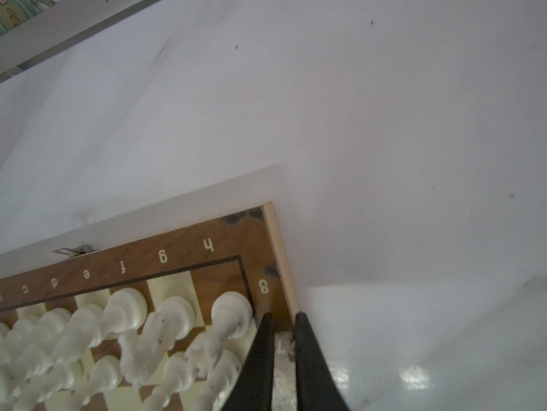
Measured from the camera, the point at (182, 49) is 11 cm away.
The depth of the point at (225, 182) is 12 cm.
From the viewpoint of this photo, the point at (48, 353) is 11 cm away.
